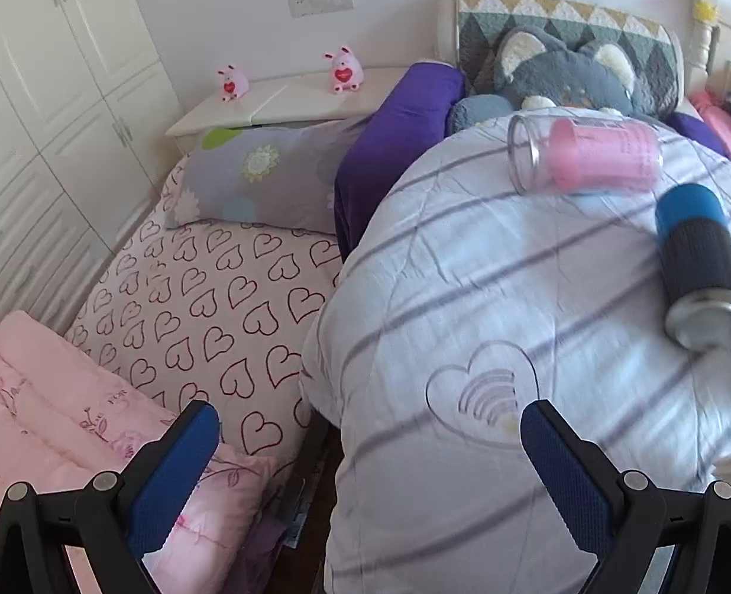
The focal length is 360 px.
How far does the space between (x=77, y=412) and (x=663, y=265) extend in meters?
0.827

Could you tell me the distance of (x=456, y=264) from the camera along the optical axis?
0.241 meters

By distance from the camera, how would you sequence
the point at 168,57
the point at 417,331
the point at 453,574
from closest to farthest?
the point at 453,574
the point at 417,331
the point at 168,57

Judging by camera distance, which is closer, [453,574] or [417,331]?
[453,574]

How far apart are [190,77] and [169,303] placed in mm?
1262

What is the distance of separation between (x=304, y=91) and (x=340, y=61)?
0.657 ft

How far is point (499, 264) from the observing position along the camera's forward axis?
0.236 m

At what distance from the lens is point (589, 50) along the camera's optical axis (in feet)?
2.040

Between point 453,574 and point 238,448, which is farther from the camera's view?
point 238,448

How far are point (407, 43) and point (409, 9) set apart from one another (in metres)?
0.134

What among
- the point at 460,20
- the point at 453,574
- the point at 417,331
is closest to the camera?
the point at 453,574

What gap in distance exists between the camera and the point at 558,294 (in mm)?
214

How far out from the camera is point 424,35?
99.1 centimetres

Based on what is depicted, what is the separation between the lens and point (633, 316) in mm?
193

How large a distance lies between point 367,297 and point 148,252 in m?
1.079

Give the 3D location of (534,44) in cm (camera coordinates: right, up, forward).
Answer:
(41.8, 62.7, 67.4)

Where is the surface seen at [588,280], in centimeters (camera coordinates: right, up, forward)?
(15.2, 1.1, 21.6)

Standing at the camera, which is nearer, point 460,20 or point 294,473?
point 294,473

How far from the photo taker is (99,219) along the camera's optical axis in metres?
1.307

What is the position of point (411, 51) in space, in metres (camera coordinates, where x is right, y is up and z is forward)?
(0.158, 0.854, 1.054)

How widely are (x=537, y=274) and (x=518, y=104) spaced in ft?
2.403

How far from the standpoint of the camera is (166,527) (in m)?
0.067

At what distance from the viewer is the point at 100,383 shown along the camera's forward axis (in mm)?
538
